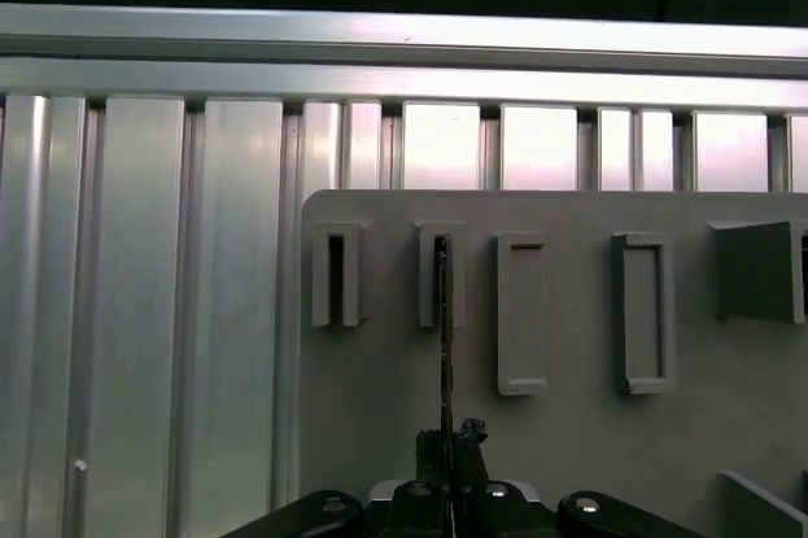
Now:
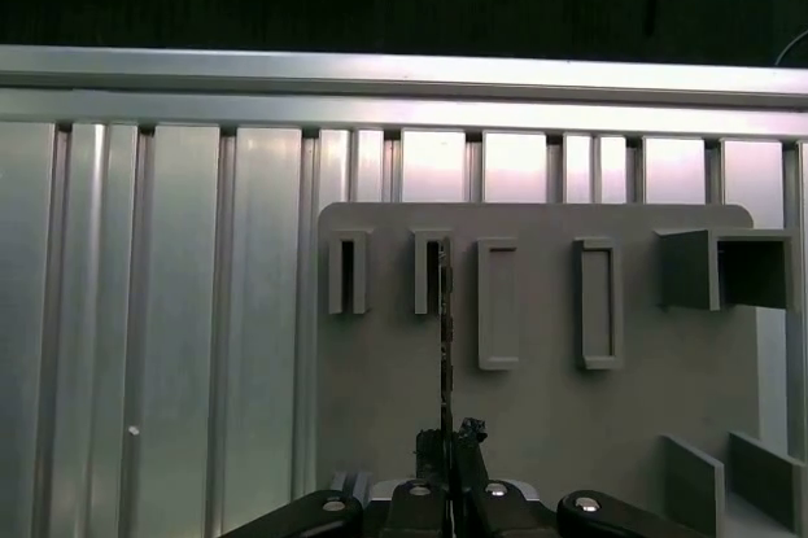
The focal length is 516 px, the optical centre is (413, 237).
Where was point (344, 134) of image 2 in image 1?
[334, 107]
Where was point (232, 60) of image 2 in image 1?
[200, 19]
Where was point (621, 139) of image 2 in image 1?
[667, 114]
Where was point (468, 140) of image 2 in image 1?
[483, 116]
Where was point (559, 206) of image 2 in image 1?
[596, 195]
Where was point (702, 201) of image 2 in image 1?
[764, 189]
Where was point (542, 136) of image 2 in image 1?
[573, 111]
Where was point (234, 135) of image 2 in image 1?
[201, 110]
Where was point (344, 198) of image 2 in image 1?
[333, 185]
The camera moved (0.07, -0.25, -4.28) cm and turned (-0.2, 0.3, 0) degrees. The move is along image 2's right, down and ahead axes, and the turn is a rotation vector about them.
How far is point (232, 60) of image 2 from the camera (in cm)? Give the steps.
Match in image 1: (200, 19)
Lens distortion: small
Without the rotation = (200, 19) rotated by (0.2, -0.3, 0) degrees = (197, 16)
Parallax in y = 16 - 60 = -44 px
Pixels from centre = 16 - 237 = -221 px
Depth = (focal length × move down - pixels from centre × move ahead) / parallax = (516 × (-0.25) - (-221) × (-4.28)) / (-44) = (-129 - 945.88) / (-44) = -1074.88 / (-44) = 24.4 cm
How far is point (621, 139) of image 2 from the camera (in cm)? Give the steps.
Match in image 1: (667, 114)
Lens distortion: small
Without the rotation = (667, 114) rotated by (0.2, -0.3, 0) degrees = (664, 112)
Parallax in x = 664 - 621 = 43 px
Pixels from centre = 664 - 413 = 251 px
Depth = (focal length × move right - pixels from centre × move ahead) / parallax = (516 × 0.07 - 251 × (-4.28)) / 43 = (36.12 - (-1074.28)) / 43 = 1110.4 / 43 = 25.8 cm
